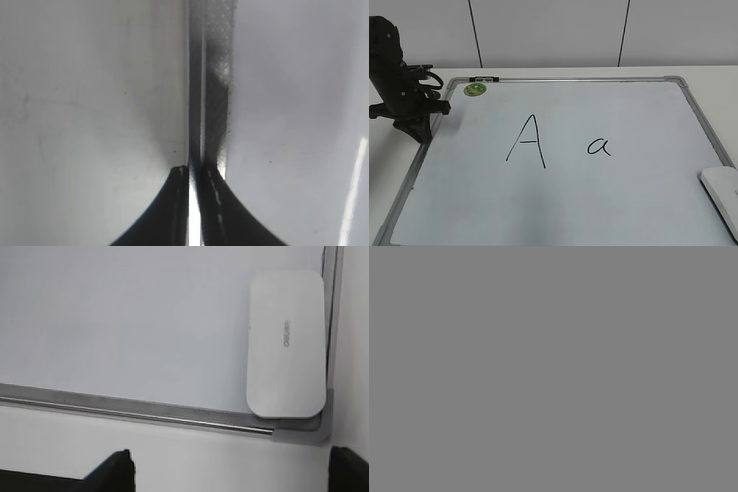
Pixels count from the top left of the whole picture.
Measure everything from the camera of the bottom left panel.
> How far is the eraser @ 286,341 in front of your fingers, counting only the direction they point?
Roughly 20.0 cm.
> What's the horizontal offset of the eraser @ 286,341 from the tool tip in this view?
Right by 4.9 cm.
